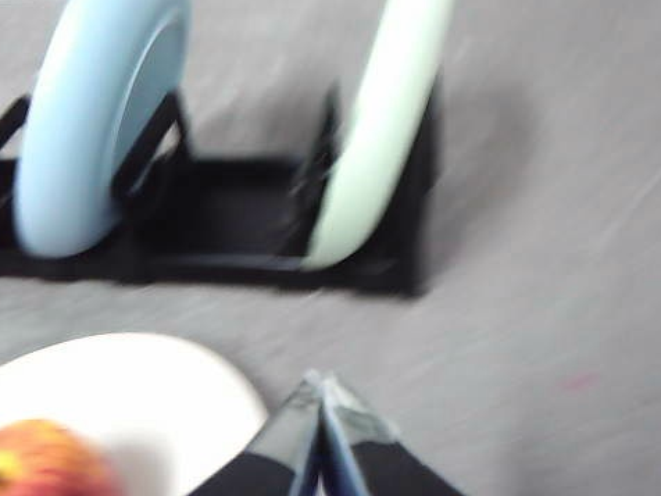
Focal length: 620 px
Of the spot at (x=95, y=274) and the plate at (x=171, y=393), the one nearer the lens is the plate at (x=171, y=393).
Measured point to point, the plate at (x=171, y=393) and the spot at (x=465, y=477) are 15.4 centimetres apart.
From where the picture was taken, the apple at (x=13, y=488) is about 23.7 centimetres away.
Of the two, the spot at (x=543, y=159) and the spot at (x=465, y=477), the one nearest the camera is the spot at (x=465, y=477).
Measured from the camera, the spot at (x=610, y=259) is 36.1 centimetres away.
